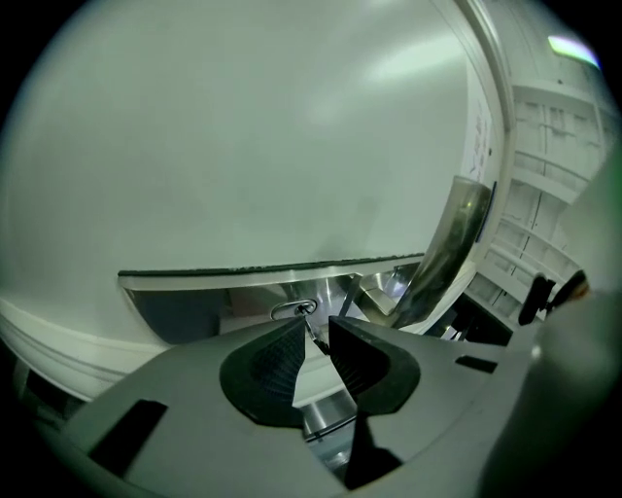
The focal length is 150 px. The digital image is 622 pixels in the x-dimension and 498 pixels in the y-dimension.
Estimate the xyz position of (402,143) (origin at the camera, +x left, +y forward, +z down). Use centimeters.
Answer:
(-7.2, 9.3, -8.3)

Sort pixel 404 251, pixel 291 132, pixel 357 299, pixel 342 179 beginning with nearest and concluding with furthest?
pixel 291 132 → pixel 342 179 → pixel 357 299 → pixel 404 251

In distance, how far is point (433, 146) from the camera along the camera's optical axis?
107mm

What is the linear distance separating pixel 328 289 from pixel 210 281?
8.0 cm

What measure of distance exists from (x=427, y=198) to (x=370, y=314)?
137mm

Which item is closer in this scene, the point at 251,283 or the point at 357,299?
the point at 251,283

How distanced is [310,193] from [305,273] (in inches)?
2.11

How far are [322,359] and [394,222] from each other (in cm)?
15.5

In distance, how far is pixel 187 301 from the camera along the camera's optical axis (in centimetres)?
6.7

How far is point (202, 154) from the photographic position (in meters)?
0.053

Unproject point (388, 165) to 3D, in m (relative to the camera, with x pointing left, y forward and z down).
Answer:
(-0.057, 0.097, -0.062)

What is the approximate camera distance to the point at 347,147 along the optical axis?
79mm

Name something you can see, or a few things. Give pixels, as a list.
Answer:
- key [313,337]

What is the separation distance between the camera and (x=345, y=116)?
2.75 inches

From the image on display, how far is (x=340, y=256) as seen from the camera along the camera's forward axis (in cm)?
11.6

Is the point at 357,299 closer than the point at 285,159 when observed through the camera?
No

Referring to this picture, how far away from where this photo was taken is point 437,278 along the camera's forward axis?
0.232 feet

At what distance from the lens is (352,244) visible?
116 mm
